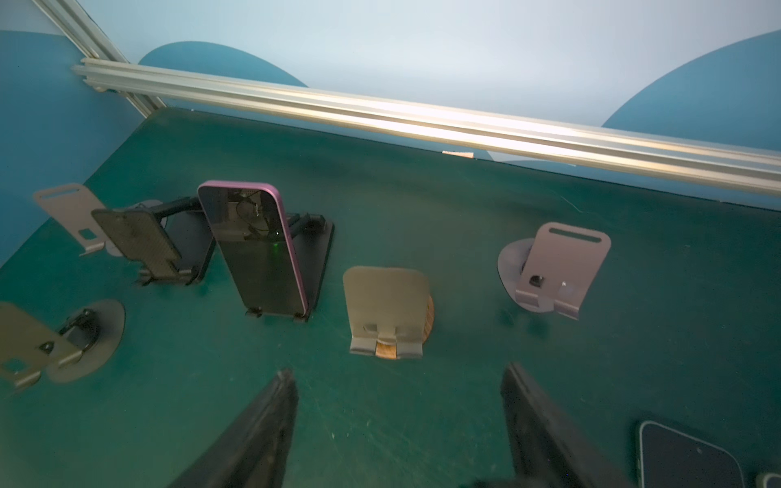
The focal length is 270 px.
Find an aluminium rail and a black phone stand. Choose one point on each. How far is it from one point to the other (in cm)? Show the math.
Aluminium rail: at (422, 122), depth ≈ 34.7 cm
Black phone stand: at (321, 253), depth ≈ 34.8 cm
Gap across the image ≈ 20.0 cm
Depth gap = 34.8 - 34.7 = 0.1 cm
Total distance = sqrt(gap across the image^2 + depth gap^2) = sqrt(20.0^2 + 0.1^2) = 20.0 cm
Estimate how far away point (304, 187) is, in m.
0.412
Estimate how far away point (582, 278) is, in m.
0.256
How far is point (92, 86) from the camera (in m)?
0.464
